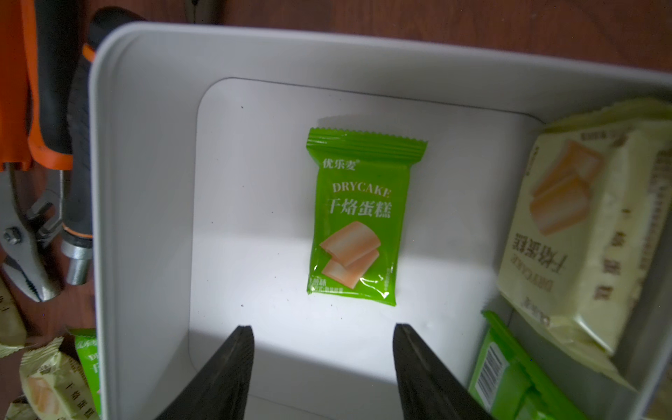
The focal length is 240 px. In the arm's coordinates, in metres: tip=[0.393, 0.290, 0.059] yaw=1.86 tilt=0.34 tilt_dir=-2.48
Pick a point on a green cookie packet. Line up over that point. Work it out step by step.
Green cookie packet: pixel (355, 217)
Going straight down, the gripper lands at: (336, 300)
Error right in the picture ~ 0.009 m
Error up in the picture ~ 0.042 m
Picture right, in the arm's axes = (cos(yaw), sin(yaw)) = (cos(1.86), sin(1.86)) = (-0.285, 0.958)
Picture up, in the arm's axes = (-sin(yaw), cos(yaw)) = (-0.958, -0.285)
Move = error right * picture right + error up * picture up = 0.009 * (-0.285, 0.958) + 0.042 * (-0.958, -0.285) = (-0.043, -0.003) m
Goal = tip + move = (0.393, 0.290) + (-0.043, -0.003) = (0.350, 0.287) m
Length of the move = sqrt((-0.043)**2 + (-0.003)**2) = 0.043 m
Already lined up (within 0.02 m)? 0.043 >= 0.02, so no
